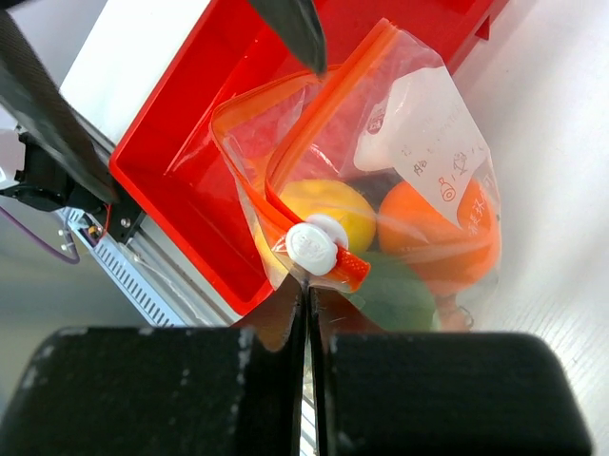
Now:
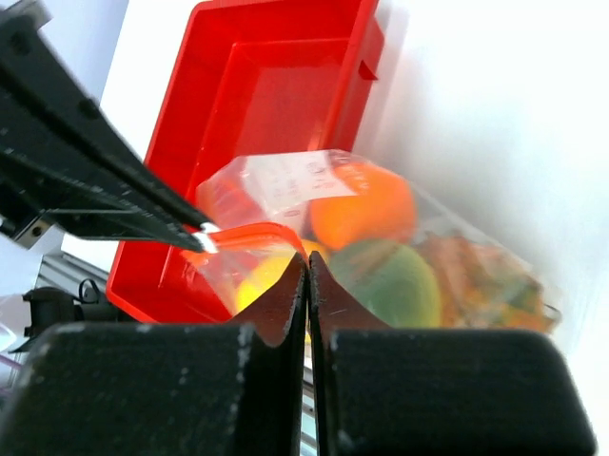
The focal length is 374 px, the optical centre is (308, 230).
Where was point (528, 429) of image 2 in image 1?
on the gripper
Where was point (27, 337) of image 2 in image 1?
[17, 181]
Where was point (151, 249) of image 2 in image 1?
[169, 133]
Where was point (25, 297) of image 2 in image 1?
[21, 138]
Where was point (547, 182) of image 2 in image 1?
out of view
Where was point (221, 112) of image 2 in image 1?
hidden
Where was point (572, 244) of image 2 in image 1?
out of view
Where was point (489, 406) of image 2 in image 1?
on the gripper
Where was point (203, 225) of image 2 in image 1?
moved
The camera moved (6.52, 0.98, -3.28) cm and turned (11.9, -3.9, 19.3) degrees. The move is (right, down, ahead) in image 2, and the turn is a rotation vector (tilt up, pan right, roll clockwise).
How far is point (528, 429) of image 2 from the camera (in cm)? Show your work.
In image 1: it moves with the camera, so can't triangulate
Depth ≈ 2.9 cm
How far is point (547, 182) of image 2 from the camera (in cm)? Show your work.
In image 1: out of view, so can't triangulate
Depth ≈ 33.2 cm
